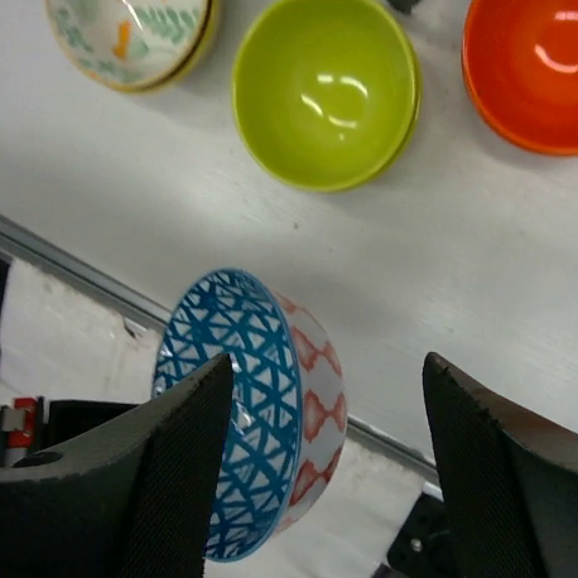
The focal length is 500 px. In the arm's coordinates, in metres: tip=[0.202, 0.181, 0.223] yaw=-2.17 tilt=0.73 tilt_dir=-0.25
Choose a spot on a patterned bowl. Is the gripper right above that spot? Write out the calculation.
Patterned bowl: at (134, 33)
Spot straight below the gripper: (421, 257)
Gap right in the image ≈ -0.205 m
Gap up in the image ≈ 0.158 m
Image right, in the arm's axes = (cos(yaw), sin(yaw)) = (cos(-2.17), sin(-2.17)) = (-0.564, -0.826)
Image up, in the arm's axes = (-sin(yaw), cos(yaw)) = (0.826, -0.564)
Move = gap right × image right + gap up × image up = -0.205 × (-0.564, -0.826) + 0.158 × (0.826, -0.564) = (0.246, 0.080) m
New position = tip + move = (0.202, 0.181) + (0.246, 0.080) = (0.448, 0.261) m
Distance to move = √(0.246² + 0.080²) = 0.259 m
Lined up (within 0.02 m)? 0.259 ≥ 0.02, so no
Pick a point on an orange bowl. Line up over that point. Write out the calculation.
Orange bowl: at (577, 62)
Spot straight below the gripper: (421, 257)
Gap right in the image ≈ 0.087 m
Gap up in the image ≈ 0.117 m
Image right, in the arm's axes = (cos(yaw), sin(yaw)) = (cos(-2.17), sin(-2.17)) = (-0.564, -0.826)
Image up, in the arm's axes = (-sin(yaw), cos(yaw)) = (0.826, -0.564)
Move = gap right × image right + gap up × image up = 0.087 × (-0.564, -0.826) + 0.117 × (0.826, -0.564) = (0.048, -0.138) m
New position = tip + move = (0.202, 0.181) + (0.048, -0.138) = (0.250, 0.043) m
Distance to move = √(0.048² + (-0.138)²) = 0.146 m
Already lined up (within 0.02 m)? 0.146 ≥ 0.02, so no
